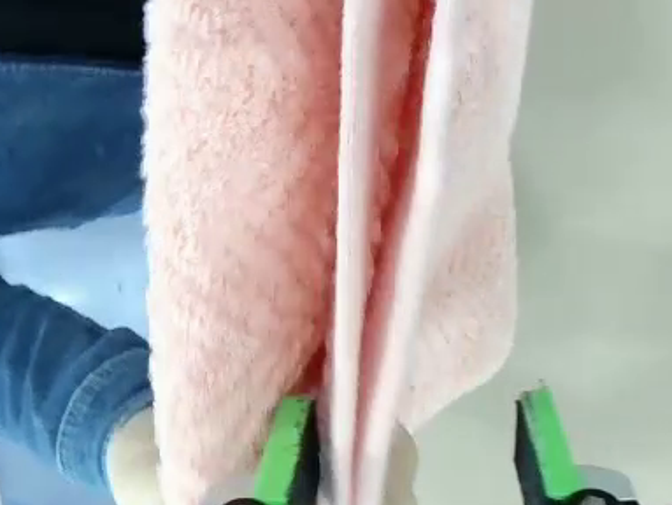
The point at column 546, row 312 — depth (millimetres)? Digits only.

536

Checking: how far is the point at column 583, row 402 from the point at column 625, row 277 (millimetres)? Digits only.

124

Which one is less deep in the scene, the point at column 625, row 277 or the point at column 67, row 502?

point at column 625, row 277

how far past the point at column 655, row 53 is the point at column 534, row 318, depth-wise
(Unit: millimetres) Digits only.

99

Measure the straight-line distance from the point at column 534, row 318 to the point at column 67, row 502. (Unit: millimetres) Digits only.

2993

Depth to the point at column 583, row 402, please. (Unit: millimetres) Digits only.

534

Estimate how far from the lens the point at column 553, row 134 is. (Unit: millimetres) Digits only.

500

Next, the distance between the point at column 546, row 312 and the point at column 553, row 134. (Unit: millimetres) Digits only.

157

